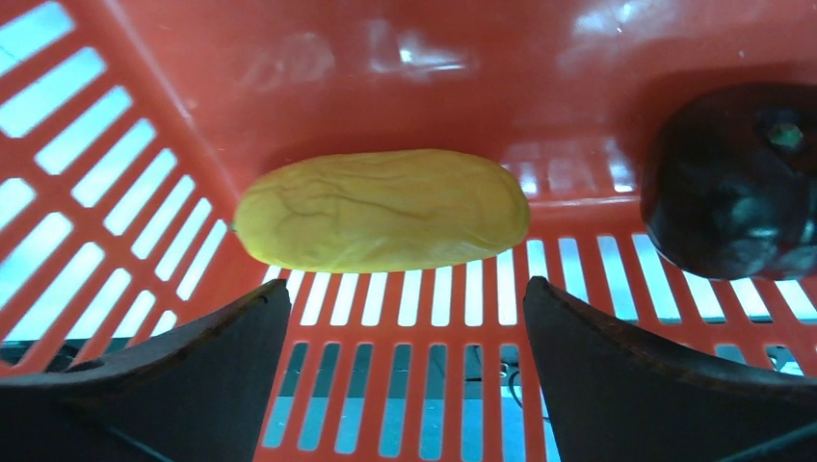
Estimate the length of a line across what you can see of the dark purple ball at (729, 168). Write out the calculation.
True size ≈ 6.0 cm
Endpoints: (729, 88), (729, 280)
Size in the image = 280 − 88 = 192 px
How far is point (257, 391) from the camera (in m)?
0.12
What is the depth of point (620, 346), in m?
0.08
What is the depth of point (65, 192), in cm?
13.2
